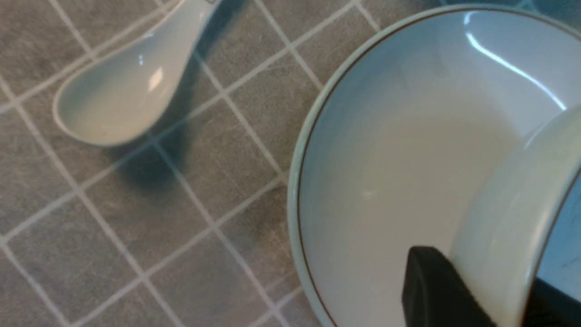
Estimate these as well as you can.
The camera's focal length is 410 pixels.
Estimate depth: the surface at (423, 172).
=> Around 193 mm.
For this image, determine the depth of the surface at (33, 185).
=> Around 180 mm.
Can you tell how far the surface at (295, 75) is from the camera?
=> Around 195 mm.
What's the depth to the surface at (288, 100)?
=> Around 193 mm.
Who's farther from the camera here, the surface at (136, 250) or the surface at (64, 124)?
=> The surface at (136, 250).
Please tell me the depth of the surface at (96, 209) as seen from the camera.
=> Around 183 mm.
Estimate the distance that separates the surface at (64, 124) and the surface at (33, 185).
=> Around 41 mm.
